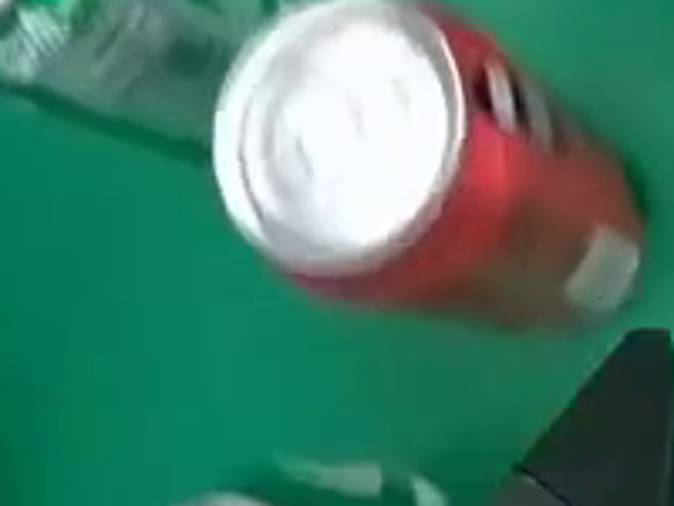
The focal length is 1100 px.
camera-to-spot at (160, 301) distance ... 15.3 in.
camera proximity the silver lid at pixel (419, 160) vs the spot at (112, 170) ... The silver lid at pixel (419, 160).
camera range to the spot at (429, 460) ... 13.0 in.
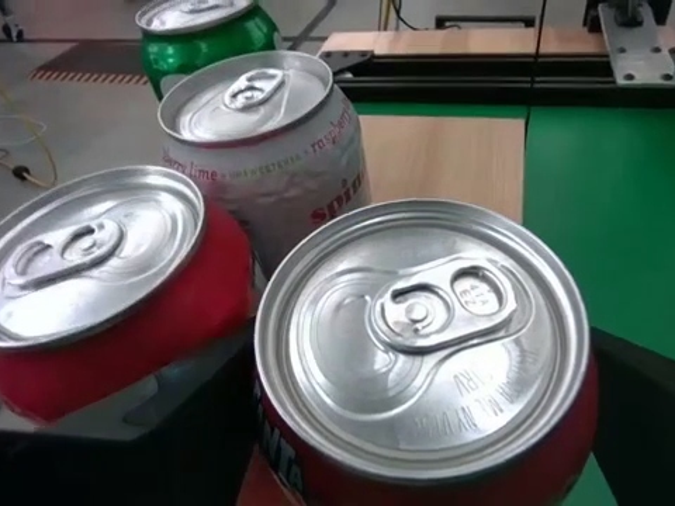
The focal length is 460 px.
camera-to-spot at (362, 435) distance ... 2.5 in.
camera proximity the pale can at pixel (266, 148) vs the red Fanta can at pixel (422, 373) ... The red Fanta can.
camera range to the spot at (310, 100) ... 5.3 in.
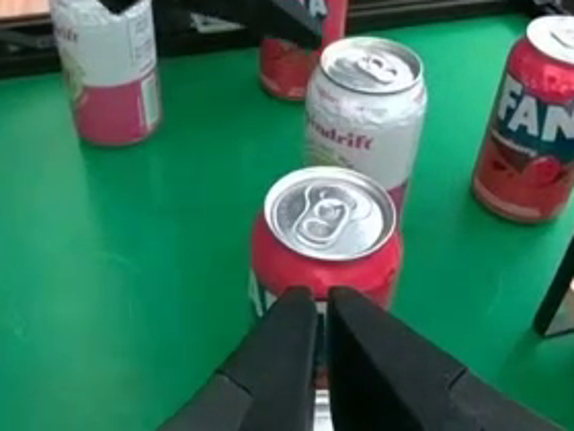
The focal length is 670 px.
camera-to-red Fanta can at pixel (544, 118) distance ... 15.2 in.
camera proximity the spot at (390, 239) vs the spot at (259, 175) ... The spot at (390, 239).
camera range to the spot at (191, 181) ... 18.2 in.
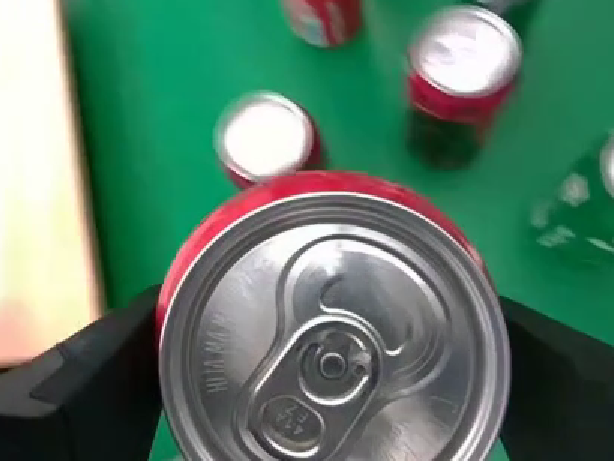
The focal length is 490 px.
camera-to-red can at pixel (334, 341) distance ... 3.2 in.
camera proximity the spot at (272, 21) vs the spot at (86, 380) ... The spot at (86, 380).
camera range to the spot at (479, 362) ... 3.2 in.
